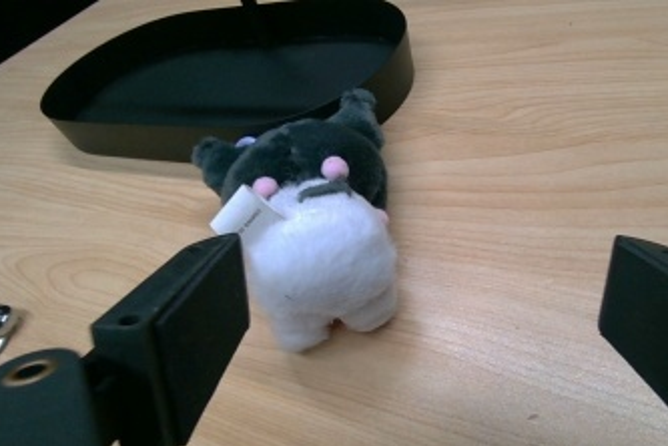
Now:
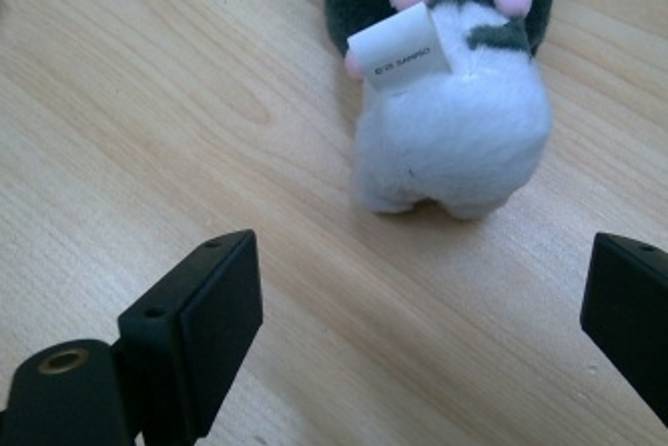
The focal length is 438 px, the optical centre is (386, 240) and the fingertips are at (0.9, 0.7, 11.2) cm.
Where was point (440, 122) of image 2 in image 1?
[287, 251]
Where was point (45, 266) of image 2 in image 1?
out of view
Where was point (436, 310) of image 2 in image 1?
[372, 417]
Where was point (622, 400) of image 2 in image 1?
[578, 438]
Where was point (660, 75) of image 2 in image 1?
[498, 178]
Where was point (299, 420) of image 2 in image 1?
out of view
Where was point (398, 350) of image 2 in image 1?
out of view
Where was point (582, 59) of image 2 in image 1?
[436, 191]
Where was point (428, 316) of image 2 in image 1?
[367, 425]
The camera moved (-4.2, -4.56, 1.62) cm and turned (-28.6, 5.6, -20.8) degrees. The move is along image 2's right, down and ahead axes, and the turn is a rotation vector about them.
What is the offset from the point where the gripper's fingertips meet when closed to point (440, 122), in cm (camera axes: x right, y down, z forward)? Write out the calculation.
Match in image 1: (287, 251)
Lens distortion: small
Corrected for the turn = (287, 251) rotated by (28.6, -5.6, 20.8) degrees = (270, -37)
Shift in x = 270 - 440 = -170 px
Pixels from centre = 270 - 386 = -116 px
Depth = (focal length · move right - pixels from centre · move ahead) / shift = (438 · (-4.2) - (-116) · 1.62) / (-170) = (-1839.6 - (-187.92)) / (-170) = -1651.68 / (-170) = 9.7 cm
Right of the camera = (x - centre x) · depth / focal length = (440 - 386) · 9.7 / 438 = 1.2 cm
Down from the camera = (y - centre y) · depth / focal length = (122 - 240) · 9.7 / 438 = -2.6 cm
From the fingertips = (right, down, depth) - fingertips = (1.2, -2.6, 9.7) - (0.9, 0.7, 11.2) = (0.3, -3.3, -1.5) cm
Is that point where the fingertips would close? no
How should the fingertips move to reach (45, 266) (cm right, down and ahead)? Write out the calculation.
Match in image 1: out of view, so can't triangulate
Depth ≈ 13.8 cm
Right of the camera ≈ -10.9 cm
Down from the camera ≈ 0.8 cm
From the fingertips = (right, down, depth) - fingertips = (-10.9, 0.8, 13.8) - (0.9, 0.7, 11.2) = (-11.8, 0.1, 2.6) cm
Is that point where the fingertips would close? no
